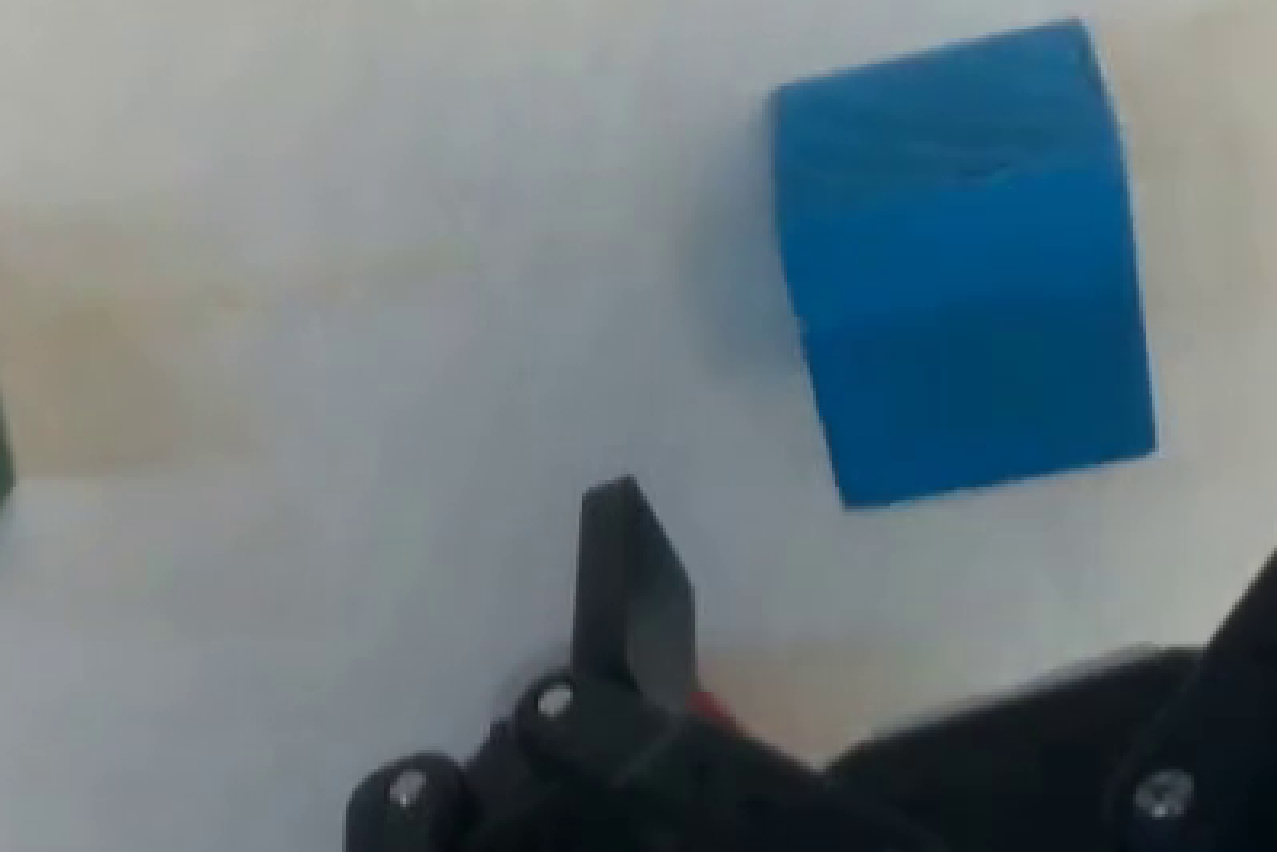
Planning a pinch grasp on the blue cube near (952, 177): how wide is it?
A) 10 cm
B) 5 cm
B
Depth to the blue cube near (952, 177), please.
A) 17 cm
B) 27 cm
B
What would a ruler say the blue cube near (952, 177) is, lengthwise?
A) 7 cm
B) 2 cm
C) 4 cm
A
